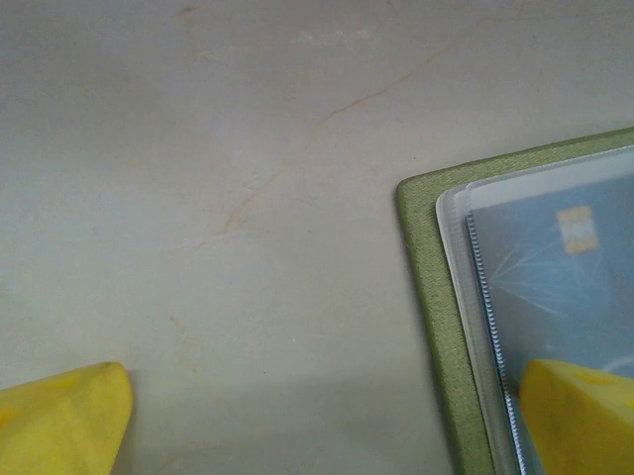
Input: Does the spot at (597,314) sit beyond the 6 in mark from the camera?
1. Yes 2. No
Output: 2
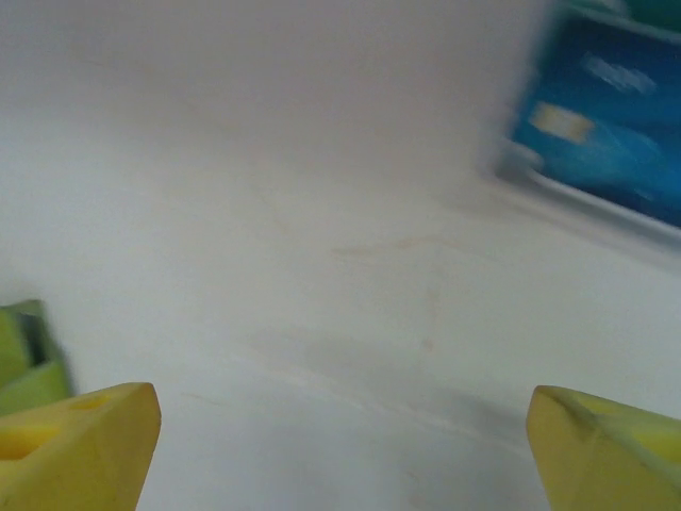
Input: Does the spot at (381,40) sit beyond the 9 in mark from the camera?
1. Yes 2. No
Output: 2
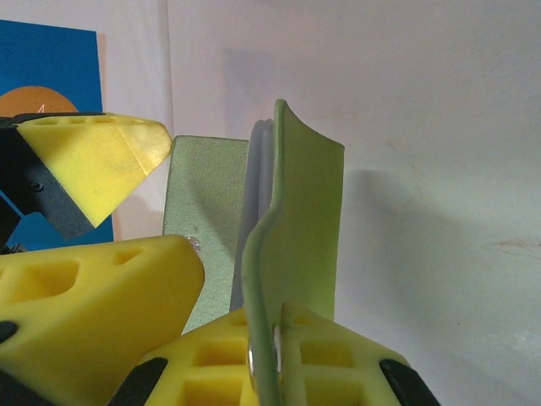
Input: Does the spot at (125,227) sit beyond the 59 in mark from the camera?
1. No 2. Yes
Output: 1
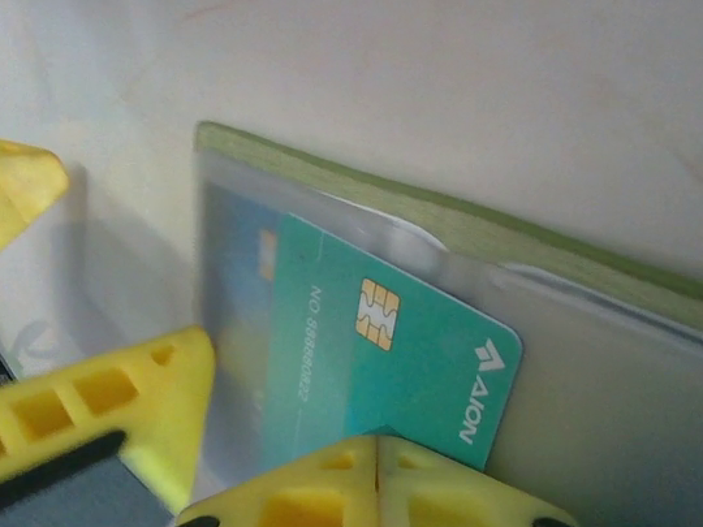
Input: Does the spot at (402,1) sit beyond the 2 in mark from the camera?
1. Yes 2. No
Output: 1
